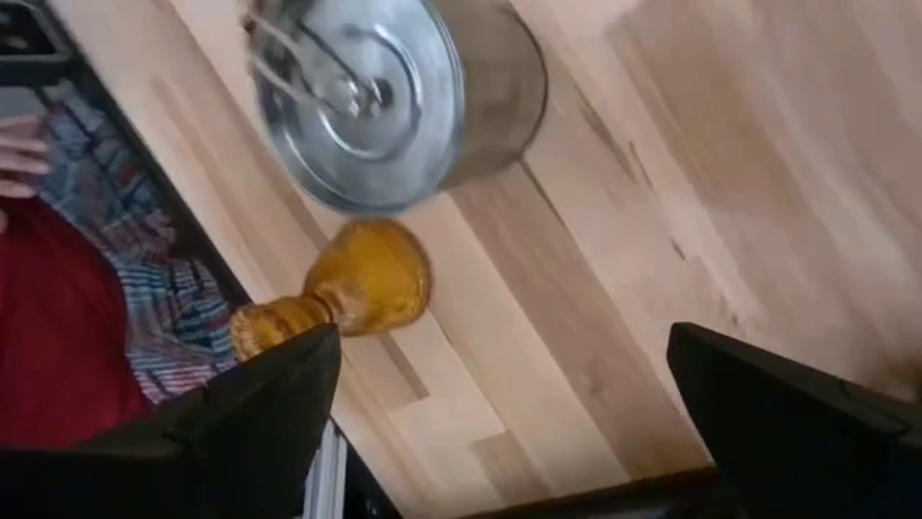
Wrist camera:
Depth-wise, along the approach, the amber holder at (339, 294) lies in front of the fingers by 0.111 metres.
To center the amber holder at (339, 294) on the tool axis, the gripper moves 0.075 metres to the left and 0.040 metres down.
